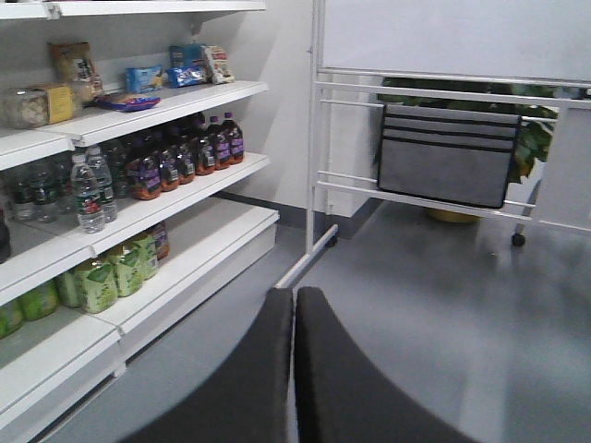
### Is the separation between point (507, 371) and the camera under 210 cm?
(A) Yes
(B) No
A

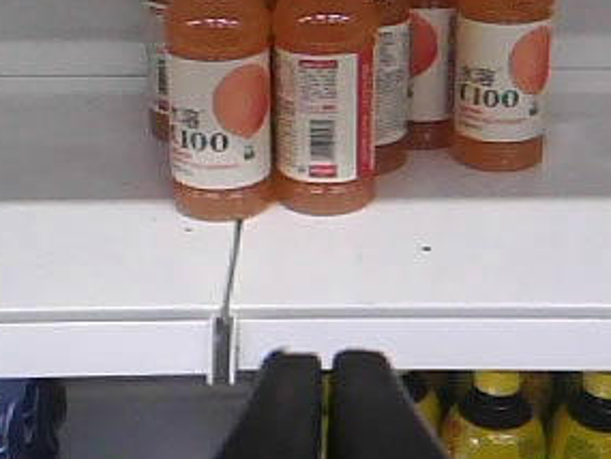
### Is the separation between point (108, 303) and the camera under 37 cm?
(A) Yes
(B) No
B

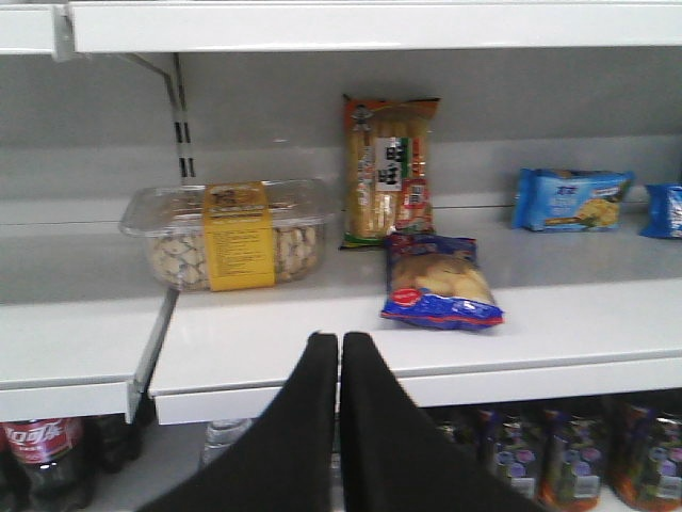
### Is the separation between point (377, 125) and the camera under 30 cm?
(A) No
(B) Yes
A

